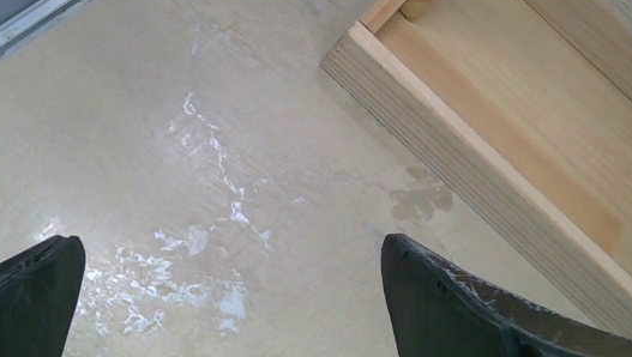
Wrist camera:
point 410,113 depth from viewpoint: 399 mm
greater camera distance (point 172,255, point 324,90): Point 324,90
proximity winner point 581,345 vs point 559,218: Point 581,345
point 581,345 ↔ point 359,38 distance: 326 mm
point 543,212 depth from viewpoint: 395 mm
